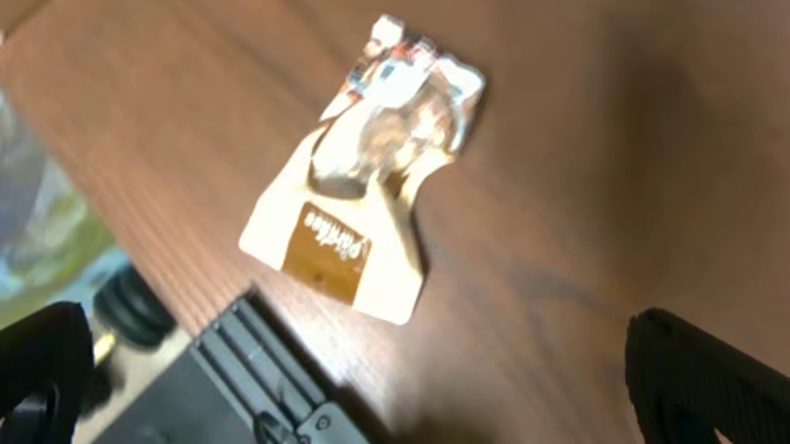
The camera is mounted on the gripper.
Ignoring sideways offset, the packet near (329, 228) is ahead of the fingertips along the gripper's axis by 0.282 meters.
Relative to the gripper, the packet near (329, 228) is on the left.
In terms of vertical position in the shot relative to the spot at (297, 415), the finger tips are further up.
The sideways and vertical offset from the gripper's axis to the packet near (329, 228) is 0.024 meters left and 0.175 meters down.
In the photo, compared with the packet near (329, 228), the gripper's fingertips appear lower.
